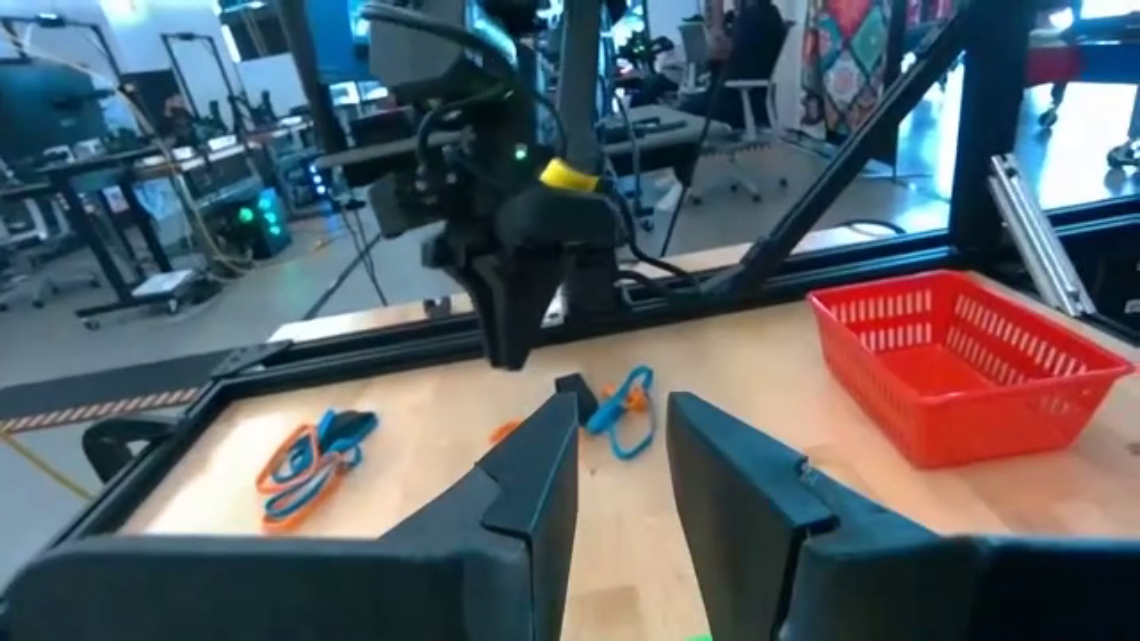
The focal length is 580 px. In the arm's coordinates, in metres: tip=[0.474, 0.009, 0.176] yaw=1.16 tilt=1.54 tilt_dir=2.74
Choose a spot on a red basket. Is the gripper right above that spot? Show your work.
Red basket: pixel (1010, 406)
Spot straight below the gripper: below the picture
Gap right in the picture ≈ 0.196 m
Gap up in the picture ≈ 0.169 m
Picture right, in the arm's axes = (cos(yaw), sin(yaw)) = (cos(1.16), sin(1.16)) = (0.399, 0.917)
Picture up, in the arm's axes = (-sin(yaw), cos(yaw)) = (-0.917, 0.399)
Move = gap right × picture right + gap up × picture up = 0.196 × (0.399, 0.917) + 0.169 × (-0.917, 0.399) = (-0.077, 0.247) m
New position = tip + move = (0.474, 0.009) + (-0.077, 0.247) = (0.397, 0.256) m
Length of the move = √((-0.077)² + 0.247²) = 0.259 m
Lined up (within 0.02 m)? 0.259 ≥ 0.02, so no
